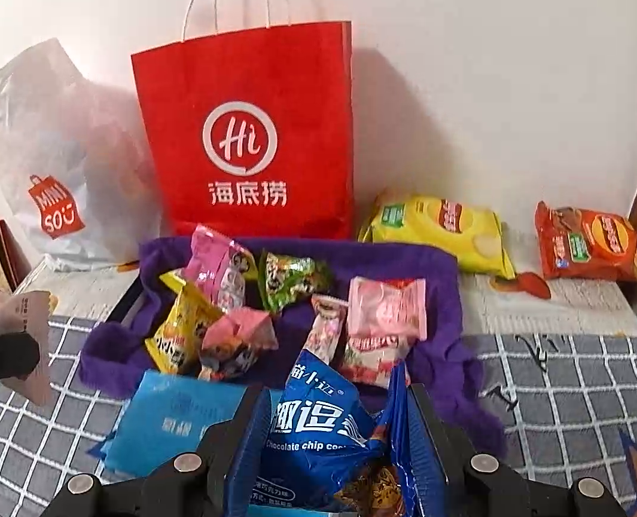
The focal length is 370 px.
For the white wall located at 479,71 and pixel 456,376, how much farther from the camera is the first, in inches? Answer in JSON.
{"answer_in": 5.1}
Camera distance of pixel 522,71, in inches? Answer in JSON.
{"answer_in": 14.6}
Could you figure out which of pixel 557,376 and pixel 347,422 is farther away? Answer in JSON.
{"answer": "pixel 557,376"}
